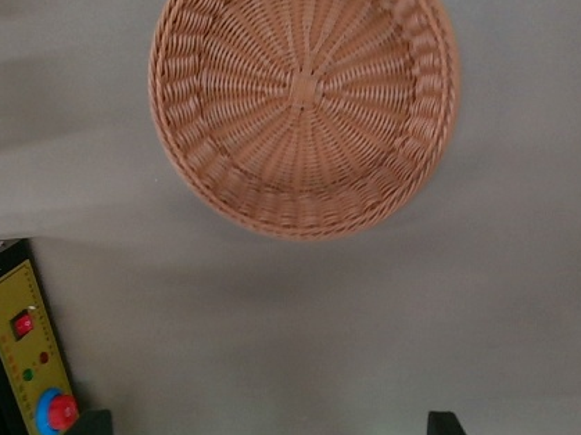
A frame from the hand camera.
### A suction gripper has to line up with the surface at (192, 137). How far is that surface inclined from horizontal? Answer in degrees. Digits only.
54

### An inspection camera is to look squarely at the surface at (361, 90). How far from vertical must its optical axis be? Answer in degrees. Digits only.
2

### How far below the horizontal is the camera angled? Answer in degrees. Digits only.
71

